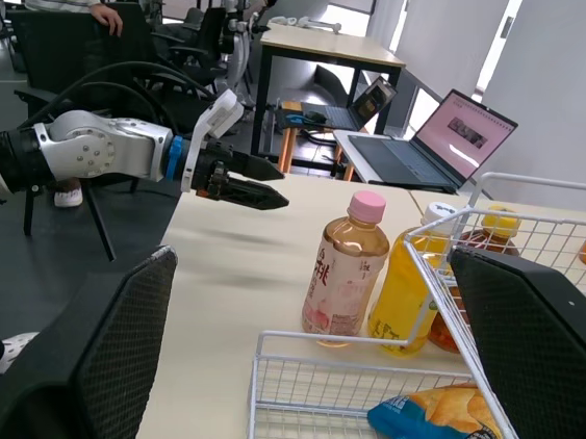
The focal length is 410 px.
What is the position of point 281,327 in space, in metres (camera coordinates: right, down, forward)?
(-0.012, 0.111, 0.417)

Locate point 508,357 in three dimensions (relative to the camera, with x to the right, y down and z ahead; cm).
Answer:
(4.2, 2.7, 8.0)

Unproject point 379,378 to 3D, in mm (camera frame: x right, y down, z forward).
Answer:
(80, 148, 378)

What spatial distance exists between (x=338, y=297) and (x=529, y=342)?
12.19 inches

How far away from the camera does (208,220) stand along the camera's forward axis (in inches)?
21.91

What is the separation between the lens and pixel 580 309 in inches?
2.69

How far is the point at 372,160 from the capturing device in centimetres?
118.5

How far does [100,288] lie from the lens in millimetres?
70

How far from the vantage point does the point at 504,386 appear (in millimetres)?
82

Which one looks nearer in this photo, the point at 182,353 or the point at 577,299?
the point at 577,299

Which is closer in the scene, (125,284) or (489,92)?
(125,284)

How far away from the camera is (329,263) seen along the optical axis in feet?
1.245

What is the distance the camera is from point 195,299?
428 mm

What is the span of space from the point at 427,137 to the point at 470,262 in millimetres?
1308

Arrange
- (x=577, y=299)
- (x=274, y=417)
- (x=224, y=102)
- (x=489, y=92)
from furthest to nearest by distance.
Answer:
(x=489, y=92) → (x=224, y=102) → (x=274, y=417) → (x=577, y=299)

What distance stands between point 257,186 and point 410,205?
343mm

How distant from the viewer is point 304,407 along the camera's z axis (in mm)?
340

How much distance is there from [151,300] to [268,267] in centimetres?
40.9

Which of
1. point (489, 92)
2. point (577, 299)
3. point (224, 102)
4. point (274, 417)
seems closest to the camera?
point (577, 299)

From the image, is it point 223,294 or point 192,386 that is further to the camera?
point 223,294

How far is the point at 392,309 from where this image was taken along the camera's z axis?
1.267ft
